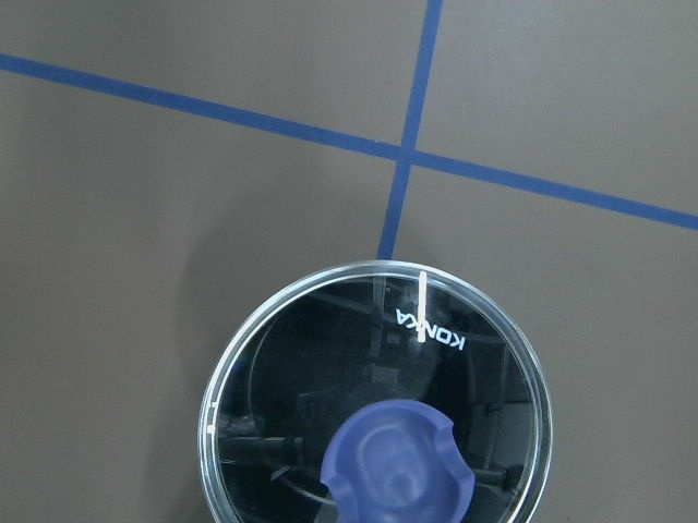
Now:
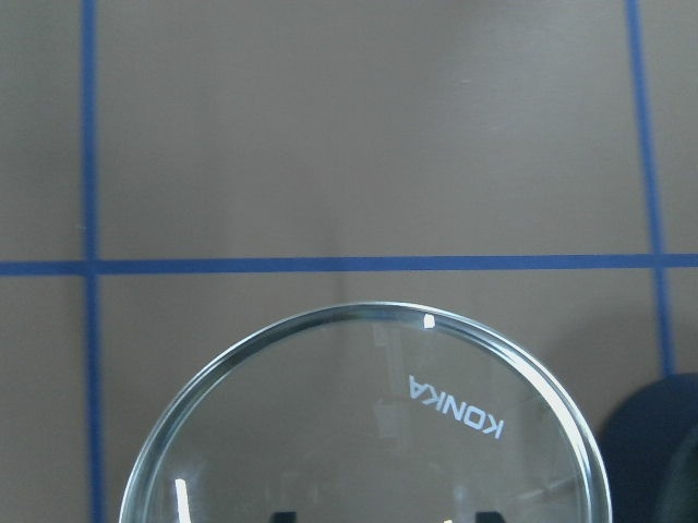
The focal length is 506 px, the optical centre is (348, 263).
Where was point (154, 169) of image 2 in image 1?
out of view
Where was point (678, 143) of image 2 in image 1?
[460, 35]
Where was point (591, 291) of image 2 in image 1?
[322, 168]
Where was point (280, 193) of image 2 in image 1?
out of view
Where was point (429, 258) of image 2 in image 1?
[151, 88]
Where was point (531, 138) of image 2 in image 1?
out of view
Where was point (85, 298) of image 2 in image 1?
out of view
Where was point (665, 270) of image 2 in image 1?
[408, 167]
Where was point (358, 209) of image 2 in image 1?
[84, 15]
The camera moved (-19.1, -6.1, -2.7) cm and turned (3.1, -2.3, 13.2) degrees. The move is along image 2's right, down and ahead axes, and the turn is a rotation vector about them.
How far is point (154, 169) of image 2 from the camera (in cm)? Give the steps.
Match in image 1: out of view, so can't triangulate
Estimated depth ≈ 35.5 cm
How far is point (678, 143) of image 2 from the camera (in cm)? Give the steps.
Match in image 1: (460, 35)
Lens distortion: small
With the camera's turn undone = (460, 35) rotated by (-3.1, 2.3, -13.2) degrees = (427, 44)
Shift in x = 427 - 678 = -251 px
Pixels from centre = 427 - 348 = 79 px
Depth = (focal length * move right - pixels from centre * move ahead) / shift = (506 * (-19.1) - 79 * (-2.7)) / (-251) = (-9664.6 - (-213.3)) / (-251) = -9451.3 / (-251) = 37.7 cm
